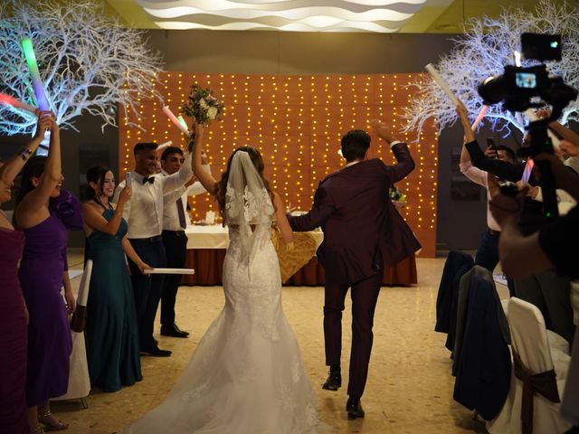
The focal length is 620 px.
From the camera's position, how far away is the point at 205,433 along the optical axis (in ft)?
10.8

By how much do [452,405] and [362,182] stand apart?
1618 millimetres

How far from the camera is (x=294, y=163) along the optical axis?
1206 centimetres

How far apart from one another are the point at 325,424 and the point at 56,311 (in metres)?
1.68

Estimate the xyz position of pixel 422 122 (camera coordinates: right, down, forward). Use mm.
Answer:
(2436, -1738, 11414)

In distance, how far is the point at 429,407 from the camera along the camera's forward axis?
4098mm

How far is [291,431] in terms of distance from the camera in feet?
11.2

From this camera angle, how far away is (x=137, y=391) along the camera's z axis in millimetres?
4352

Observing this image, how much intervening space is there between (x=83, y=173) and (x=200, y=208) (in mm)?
3085

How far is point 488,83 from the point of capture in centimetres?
208

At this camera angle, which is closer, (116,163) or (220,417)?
(220,417)

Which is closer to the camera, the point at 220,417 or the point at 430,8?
the point at 220,417

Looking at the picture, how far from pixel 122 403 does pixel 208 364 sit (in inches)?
31.1

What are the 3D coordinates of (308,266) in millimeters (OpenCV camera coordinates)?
(276, 699, 8797)

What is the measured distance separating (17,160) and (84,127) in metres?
10.7

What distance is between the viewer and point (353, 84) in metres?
12.0

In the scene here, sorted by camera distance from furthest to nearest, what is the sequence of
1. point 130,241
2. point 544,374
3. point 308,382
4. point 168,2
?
point 168,2 > point 130,241 > point 308,382 > point 544,374

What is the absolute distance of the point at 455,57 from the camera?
40.1ft

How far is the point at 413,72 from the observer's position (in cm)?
1255

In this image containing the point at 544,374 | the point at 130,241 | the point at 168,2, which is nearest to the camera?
the point at 544,374

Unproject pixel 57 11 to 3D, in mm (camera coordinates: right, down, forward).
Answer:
(-3737, -3315, 10000)

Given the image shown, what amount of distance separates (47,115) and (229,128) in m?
9.08
